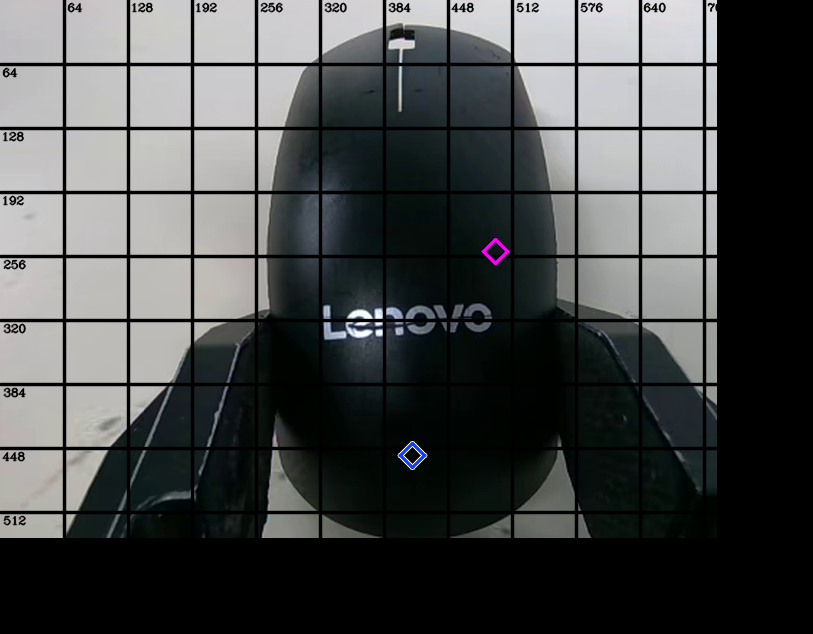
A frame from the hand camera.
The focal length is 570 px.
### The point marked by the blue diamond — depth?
8.0 cm.

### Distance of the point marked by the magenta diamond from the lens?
8.7 cm.

